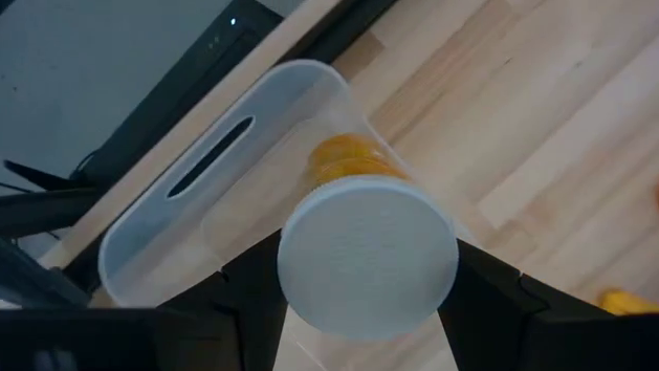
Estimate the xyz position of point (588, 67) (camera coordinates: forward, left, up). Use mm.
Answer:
(212, -164, 75)

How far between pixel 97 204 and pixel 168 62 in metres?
0.97

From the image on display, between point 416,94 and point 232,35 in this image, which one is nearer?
point 416,94

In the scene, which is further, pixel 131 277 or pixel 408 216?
pixel 131 277

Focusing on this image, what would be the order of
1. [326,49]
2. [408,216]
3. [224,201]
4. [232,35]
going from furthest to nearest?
[232,35] > [224,201] > [326,49] > [408,216]

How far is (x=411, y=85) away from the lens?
0.710 feet

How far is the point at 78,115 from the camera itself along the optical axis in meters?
1.06

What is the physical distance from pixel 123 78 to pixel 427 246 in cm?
122.7

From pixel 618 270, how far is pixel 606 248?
0.053ft

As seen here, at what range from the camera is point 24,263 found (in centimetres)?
20.3

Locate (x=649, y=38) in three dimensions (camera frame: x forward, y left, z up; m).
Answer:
(0.210, -0.200, 0.092)

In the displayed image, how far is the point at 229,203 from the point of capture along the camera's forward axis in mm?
223

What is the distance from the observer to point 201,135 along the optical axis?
20.1 cm

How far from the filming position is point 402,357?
0.23 metres

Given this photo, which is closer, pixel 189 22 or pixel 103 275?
pixel 103 275

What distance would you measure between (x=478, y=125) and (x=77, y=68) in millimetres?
1255

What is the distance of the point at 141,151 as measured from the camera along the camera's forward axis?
22.28 inches

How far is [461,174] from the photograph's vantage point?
21.9cm

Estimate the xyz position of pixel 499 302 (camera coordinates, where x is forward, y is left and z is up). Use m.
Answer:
(0.067, -0.034, -0.024)

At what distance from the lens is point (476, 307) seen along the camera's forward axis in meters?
0.07

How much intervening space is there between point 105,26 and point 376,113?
1.18m

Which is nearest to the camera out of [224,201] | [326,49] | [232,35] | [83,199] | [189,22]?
[326,49]
